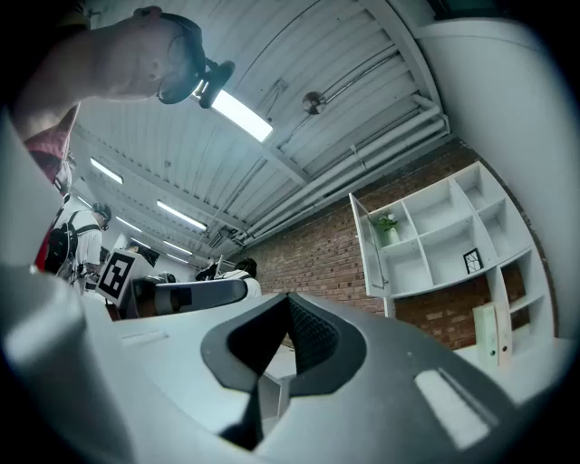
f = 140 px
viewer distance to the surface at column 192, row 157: 1.74 m.
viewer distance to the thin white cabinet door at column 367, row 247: 0.71 m.
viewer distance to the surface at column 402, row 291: 0.77 m.
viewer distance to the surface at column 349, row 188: 1.57 m.
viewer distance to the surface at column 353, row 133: 1.34 m.
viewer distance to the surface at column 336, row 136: 1.41 m.
